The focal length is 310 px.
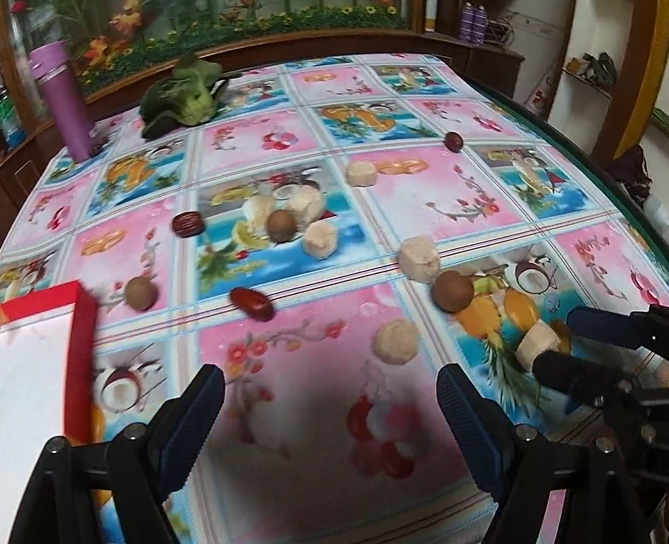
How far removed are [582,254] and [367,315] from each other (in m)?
0.21

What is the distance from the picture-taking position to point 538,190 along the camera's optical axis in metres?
0.27

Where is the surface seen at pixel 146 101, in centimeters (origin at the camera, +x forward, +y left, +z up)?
(28.9, 23.0, 21.5)

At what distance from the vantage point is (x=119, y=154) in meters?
0.34

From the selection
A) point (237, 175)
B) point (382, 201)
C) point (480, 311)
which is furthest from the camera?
point (237, 175)

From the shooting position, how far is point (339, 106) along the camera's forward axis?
37.8 centimetres

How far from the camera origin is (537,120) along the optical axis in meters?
0.39

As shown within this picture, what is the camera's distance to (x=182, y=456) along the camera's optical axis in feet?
0.22

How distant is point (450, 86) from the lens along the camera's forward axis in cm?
45.8

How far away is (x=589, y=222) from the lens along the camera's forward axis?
0.790 ft

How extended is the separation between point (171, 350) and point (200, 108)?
0.33 m

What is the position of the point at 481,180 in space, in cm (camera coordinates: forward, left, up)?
(27.0, -14.4, 9.0)

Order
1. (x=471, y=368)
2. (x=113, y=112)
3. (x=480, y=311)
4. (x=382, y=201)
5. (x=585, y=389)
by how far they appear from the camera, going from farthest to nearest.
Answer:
1. (x=113, y=112)
2. (x=382, y=201)
3. (x=480, y=311)
4. (x=471, y=368)
5. (x=585, y=389)

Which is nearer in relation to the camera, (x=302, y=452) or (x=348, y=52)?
(x=302, y=452)

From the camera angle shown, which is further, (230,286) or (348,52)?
(348,52)

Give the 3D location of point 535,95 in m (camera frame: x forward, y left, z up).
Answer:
(1.051, -0.948, 0.842)

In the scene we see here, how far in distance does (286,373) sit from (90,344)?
142mm

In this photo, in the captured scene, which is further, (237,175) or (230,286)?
(237,175)

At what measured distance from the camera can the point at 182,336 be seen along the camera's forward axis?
0.560 ft

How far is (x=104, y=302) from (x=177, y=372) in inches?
3.79

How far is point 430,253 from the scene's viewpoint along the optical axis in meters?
0.19

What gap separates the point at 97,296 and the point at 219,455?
0.528 feet

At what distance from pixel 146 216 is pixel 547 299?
0.34 meters
